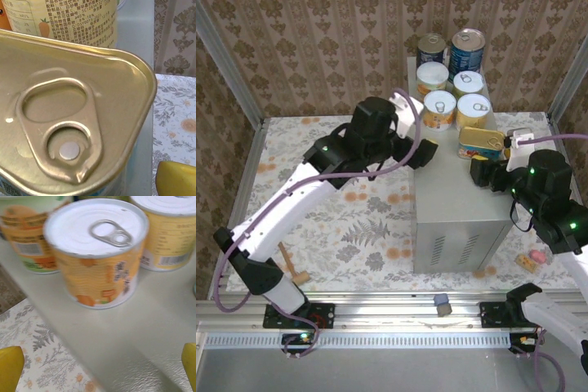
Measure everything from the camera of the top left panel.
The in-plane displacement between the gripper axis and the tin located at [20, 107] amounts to 1.5 cm left and 3.9 cm up.
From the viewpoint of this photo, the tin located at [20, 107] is 6.5 cm away.
